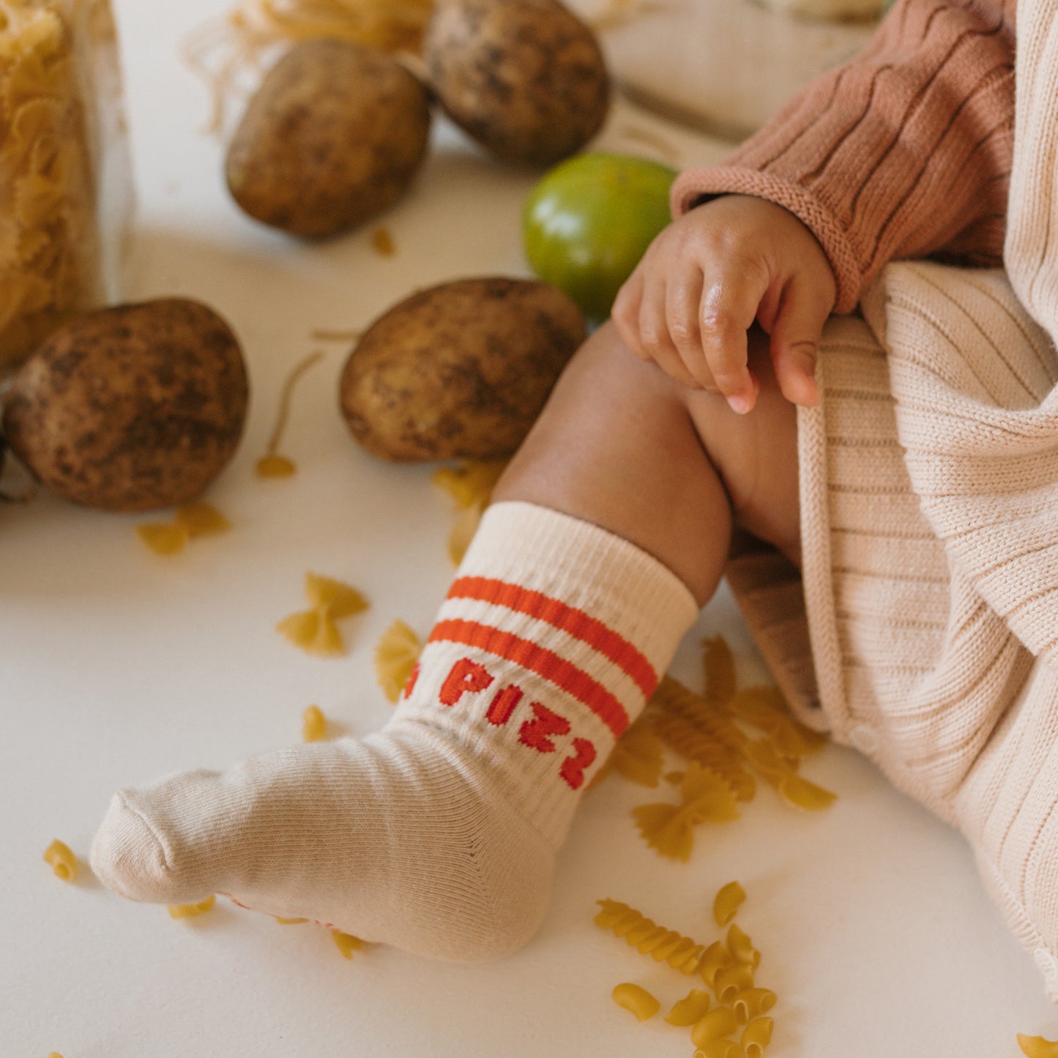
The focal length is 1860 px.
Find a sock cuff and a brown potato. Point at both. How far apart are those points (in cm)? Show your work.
Sock cuff: pixel (545, 655), depth ~ 42.5 cm
Brown potato: pixel (459, 370), depth ~ 50.2 cm
Gap in the image plane ~ 7.6 cm
Depth gap = 50.2 - 42.5 = 7.7 cm
Straight-line distance = sqrt(gap in the image plane**2 + depth gap**2) = sqrt(7.6**2 + 7.7**2) = 10.8 cm
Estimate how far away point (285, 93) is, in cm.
59.2
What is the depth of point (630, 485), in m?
0.44
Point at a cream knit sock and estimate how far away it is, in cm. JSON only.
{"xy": [439, 761], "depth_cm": 41.6}
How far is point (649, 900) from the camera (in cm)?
43.8
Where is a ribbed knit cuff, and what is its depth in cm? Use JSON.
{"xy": [788, 201], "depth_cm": 43.4}
